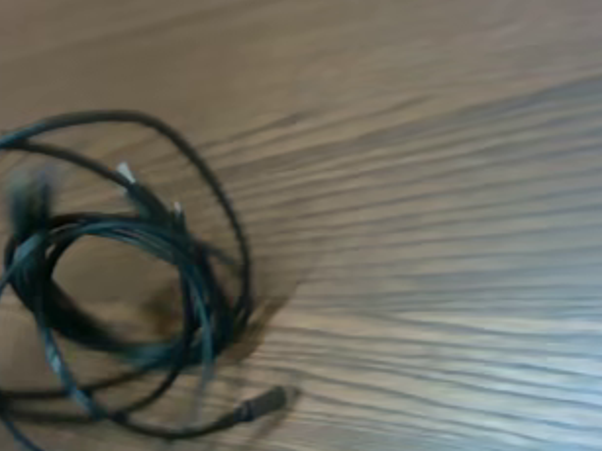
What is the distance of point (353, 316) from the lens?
323 mm

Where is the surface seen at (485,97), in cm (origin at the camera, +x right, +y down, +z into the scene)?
(9.5, -6.6, 33.4)

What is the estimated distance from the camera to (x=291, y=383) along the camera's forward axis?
325 millimetres

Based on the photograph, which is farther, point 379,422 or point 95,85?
point 95,85

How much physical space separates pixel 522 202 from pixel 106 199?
27.2 cm

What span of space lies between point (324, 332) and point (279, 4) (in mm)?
224

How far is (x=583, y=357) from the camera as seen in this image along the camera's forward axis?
268 mm

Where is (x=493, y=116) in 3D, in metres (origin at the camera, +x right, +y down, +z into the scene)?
(0.097, -0.055, 0.328)

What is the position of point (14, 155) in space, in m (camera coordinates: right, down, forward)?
(-0.227, -0.055, 0.503)

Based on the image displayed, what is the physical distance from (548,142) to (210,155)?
0.200 meters

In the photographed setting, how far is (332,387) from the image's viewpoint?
12.36 inches

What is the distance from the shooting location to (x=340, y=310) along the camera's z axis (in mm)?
327

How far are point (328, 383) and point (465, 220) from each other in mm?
105

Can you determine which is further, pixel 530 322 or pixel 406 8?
pixel 406 8

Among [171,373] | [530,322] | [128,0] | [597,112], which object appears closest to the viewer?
[530,322]

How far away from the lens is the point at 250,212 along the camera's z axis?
376mm

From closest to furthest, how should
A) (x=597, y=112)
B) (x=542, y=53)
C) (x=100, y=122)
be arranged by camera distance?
(x=597, y=112)
(x=542, y=53)
(x=100, y=122)

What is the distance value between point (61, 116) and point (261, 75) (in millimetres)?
175

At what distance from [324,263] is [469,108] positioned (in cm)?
11.0

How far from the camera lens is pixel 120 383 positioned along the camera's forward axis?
0.375 meters

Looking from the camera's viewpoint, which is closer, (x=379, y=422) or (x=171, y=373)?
(x=379, y=422)

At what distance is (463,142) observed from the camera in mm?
330

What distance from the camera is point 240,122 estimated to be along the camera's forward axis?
0.405 metres
